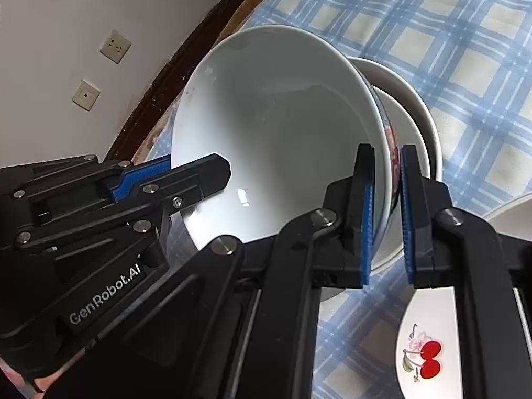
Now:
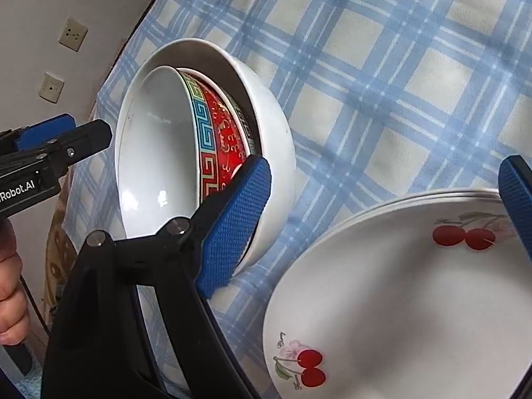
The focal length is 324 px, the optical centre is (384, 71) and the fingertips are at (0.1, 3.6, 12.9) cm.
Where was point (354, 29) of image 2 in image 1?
[476, 65]
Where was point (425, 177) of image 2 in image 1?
out of view
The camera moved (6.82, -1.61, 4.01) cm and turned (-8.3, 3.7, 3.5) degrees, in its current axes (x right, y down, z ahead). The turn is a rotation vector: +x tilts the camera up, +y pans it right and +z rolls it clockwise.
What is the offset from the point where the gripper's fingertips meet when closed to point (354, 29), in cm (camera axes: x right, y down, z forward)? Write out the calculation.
Same point in image 1: (476, 65)
Lens distortion: small
Corrected for the turn = (476, 65) rotated by (8.3, -3.7, -3.5) degrees = (453, 13)
Disparity in x = 453 - 354 = 99 px
Pixels from centre = 453 - 384 = 69 px
Depth = (focal length * move right - pixels from centre * move ahead) / disparity = (324 * 6.82 - 69 * 4.01) / 99 = (2209.68 - 276.69) / 99 = 1932.99 / 99 = 19.5 cm
Right of the camera = (x - centre x) * depth / focal length = (354 - 384) * 19.5 / 324 = -1.8 cm
Down from the camera = (y - centre y) * depth / focal length = (29 - 71) * 19.5 / 324 = -2.5 cm
From the fingertips = (right, down, depth) - fingertips = (-1.8, -2.5, 19.5) - (0.1, 3.6, 12.9) = (-1.9, -6.1, 6.6) cm
Between the fingers? no
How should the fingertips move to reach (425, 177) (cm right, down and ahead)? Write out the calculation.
Same point in image 1: out of view, so can't triangulate
Depth by eye: about 16.0 cm
Right of the camera: about 2.1 cm
Down from the camera: about 5.5 cm
From the fingertips = (right, down, depth) - fingertips = (2.1, 5.5, 16.0) - (0.1, 3.6, 12.9) = (2.0, 1.9, 3.1) cm
Between the fingers? no
